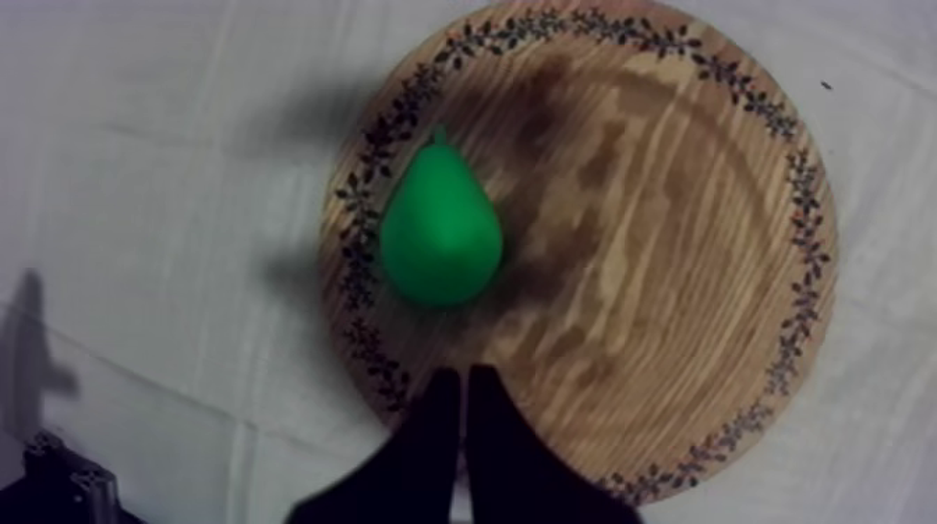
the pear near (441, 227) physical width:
6.1 centimetres
